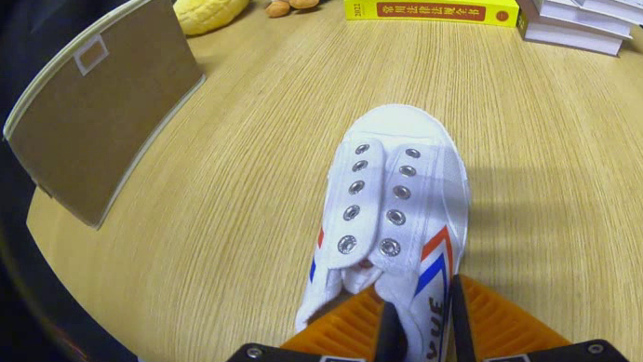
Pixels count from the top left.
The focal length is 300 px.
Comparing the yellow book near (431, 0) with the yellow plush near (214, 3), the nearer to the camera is the yellow book.
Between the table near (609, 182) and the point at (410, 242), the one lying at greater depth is the table near (609, 182).
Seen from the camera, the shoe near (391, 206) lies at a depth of fifteen centimetres.
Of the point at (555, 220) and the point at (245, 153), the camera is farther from the point at (245, 153).
